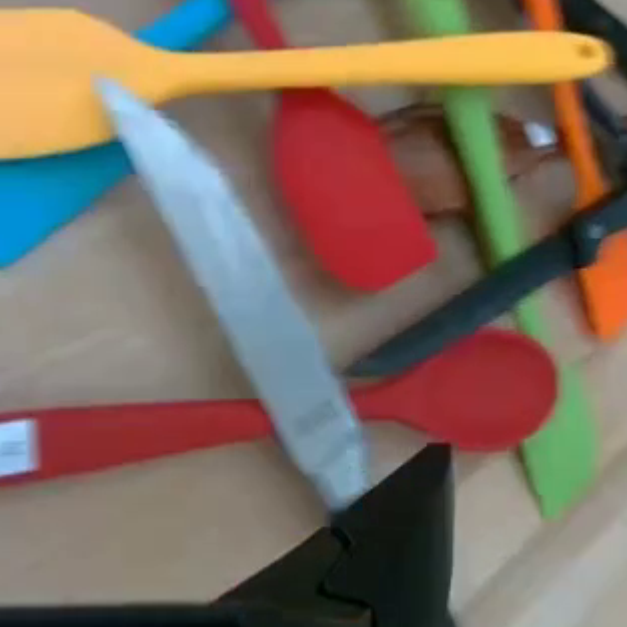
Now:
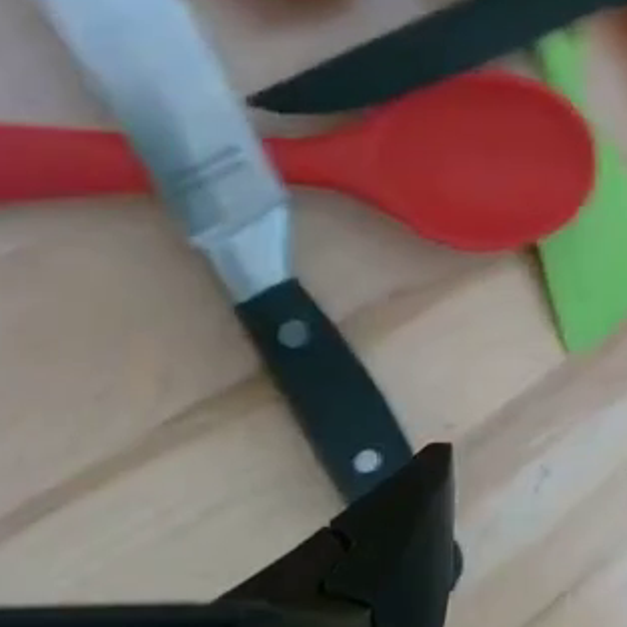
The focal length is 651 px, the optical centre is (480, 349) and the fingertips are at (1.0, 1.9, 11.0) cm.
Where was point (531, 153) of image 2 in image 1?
[516, 380]
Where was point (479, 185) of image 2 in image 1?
[483, 406]
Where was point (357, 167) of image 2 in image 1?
[407, 403]
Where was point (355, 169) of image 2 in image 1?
[406, 405]
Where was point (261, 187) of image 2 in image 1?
[347, 425]
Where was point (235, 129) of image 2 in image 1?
[330, 386]
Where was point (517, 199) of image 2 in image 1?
[508, 413]
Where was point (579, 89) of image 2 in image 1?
[542, 329]
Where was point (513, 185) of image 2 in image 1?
[505, 403]
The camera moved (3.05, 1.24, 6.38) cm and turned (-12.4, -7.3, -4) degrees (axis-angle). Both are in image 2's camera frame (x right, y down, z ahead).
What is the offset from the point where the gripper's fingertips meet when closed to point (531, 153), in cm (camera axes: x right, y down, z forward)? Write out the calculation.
In image 1: (516, 380)
Lens distortion: small
Without the rotation = (516, 380) rotated by (12.4, 7.3, 4) degrees = (604, 243)
Shift in y = 243 - 153 = 90 px
Pixels from centre = 243 - 349 = -106 px
Depth = (focal length * move down - pixels from centre * move ahead) / shift = (651 * 1.24 - (-106) * 6.38) / 90 = (807.24 - (-676.28)) / 90 = 1483.52 / 90 = 16.5 cm
Right of the camera = (x - centre x) * depth / focal length = (531 - 480) * 16.5 / 651 = 1.3 cm
Down from the camera = (y - centre y) * depth / focal length = (153 - 349) * 16.5 / 651 = -5.0 cm
Offset = (right, down, depth) - fingertips = (1.3, -5.0, 16.5) - (1.0, 1.9, 11.0) = (0.3, -6.9, 5.5) cm
Between the fingers? no
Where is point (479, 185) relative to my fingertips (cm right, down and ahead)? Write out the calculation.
In image 1: (483, 406)
Lens distortion: small
Without the rotation = (483, 406) rotated by (12.4, 7.3, 4) degrees = (568, 267)
Shift in x = 568 - 479 = 89 px
Pixels from centre = 568 - 480 = 88 px
Depth = (focal length * move right - pixels from centre * move ahead) / shift = (651 * 3.05 - 88 * 6.38) / 89 = (1985.55 - 561.44) / 89 = 1424.11 / 89 = 16.0 cm
Right of the camera = (x - centre x) * depth / focal length = (479 - 480) * 16.0 / 651 = 0.0 cm
Down from the camera = (y - centre y) * depth / focal length = (185 - 349) * 16.0 / 651 = -4.0 cm
Offset = (right, down, depth) - fingertips = (0.0, -4.0, 16.0) - (1.0, 1.9, 11.0) = (-1.0, -5.9, 5.0) cm
Between the fingers? no
